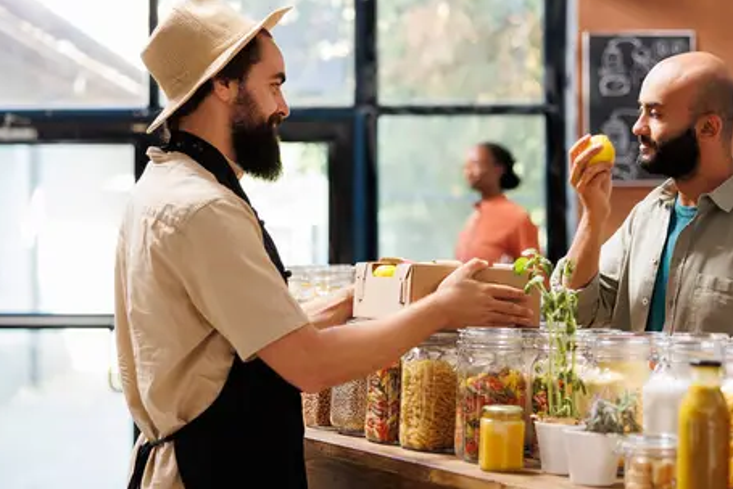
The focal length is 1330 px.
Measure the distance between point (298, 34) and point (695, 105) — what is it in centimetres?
399

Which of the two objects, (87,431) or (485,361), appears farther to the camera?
(87,431)

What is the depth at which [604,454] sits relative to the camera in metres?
2.10

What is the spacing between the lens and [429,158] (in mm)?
6724

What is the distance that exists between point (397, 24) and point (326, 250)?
3.95 ft

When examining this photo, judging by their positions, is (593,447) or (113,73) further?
(113,73)

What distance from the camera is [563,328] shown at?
2.32 metres

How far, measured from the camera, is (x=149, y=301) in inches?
92.0

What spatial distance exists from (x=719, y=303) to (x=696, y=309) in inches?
2.5

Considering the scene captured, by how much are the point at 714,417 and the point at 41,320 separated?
17.5 feet

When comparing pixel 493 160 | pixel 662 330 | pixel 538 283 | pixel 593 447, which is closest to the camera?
pixel 593 447

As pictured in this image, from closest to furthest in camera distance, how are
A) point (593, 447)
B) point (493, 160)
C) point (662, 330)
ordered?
point (593, 447) < point (662, 330) < point (493, 160)

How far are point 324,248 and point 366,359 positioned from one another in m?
4.45

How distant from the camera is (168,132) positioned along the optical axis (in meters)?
2.56

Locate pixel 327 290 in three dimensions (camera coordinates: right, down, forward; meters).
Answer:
(-0.09, 0.11, 3.20)

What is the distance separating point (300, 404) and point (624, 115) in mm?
4290

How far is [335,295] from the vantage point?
9.57 ft

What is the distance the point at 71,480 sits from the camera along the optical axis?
6.78 meters

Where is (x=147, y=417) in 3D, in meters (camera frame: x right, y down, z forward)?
(-0.40, 0.32, 2.45)

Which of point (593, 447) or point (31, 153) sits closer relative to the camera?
point (593, 447)

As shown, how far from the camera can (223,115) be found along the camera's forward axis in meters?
2.51

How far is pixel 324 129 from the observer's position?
6731 millimetres

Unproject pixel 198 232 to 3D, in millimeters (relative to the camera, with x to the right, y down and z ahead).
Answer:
(-286, -21, 2275)
